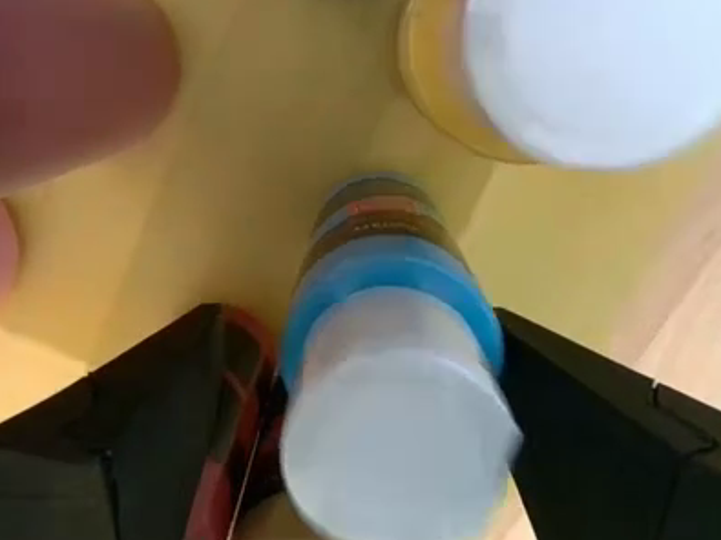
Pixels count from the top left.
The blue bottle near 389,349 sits 47 millimeters from the gripper's fingertips.
